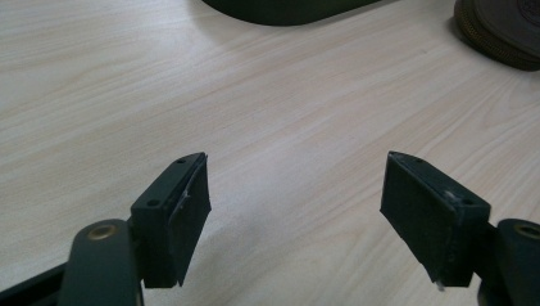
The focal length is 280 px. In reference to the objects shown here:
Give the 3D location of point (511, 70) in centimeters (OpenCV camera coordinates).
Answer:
(21.8, -7.5, 25.0)

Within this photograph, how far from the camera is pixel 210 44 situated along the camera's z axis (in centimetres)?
20.4

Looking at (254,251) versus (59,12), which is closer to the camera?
(254,251)

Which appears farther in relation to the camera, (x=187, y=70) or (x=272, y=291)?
(x=187, y=70)

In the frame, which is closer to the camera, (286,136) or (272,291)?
(272,291)

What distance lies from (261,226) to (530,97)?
25.6 cm

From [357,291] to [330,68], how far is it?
0.152 metres

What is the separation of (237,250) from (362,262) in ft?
0.210

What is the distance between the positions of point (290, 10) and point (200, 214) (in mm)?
186

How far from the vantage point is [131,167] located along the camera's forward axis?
0.148 meters

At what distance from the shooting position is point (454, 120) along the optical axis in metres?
0.206

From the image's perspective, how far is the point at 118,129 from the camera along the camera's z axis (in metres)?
0.158

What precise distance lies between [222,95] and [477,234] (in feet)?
0.498

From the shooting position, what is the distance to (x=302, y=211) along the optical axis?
0.151m

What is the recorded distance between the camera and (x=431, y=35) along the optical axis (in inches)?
10.17

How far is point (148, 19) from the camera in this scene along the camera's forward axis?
0.207m

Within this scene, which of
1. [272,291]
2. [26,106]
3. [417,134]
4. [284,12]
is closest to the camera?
[272,291]

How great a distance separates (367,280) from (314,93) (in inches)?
4.80

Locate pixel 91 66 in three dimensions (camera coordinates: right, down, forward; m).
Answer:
(-0.115, -0.056, 0.177)

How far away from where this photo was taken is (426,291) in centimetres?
14.0

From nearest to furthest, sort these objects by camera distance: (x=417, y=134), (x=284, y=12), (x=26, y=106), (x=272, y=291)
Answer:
(x=272, y=291), (x=26, y=106), (x=417, y=134), (x=284, y=12)

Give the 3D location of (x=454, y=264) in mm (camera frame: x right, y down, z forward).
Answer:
(47, 28, 70)

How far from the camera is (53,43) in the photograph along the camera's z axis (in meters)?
0.181
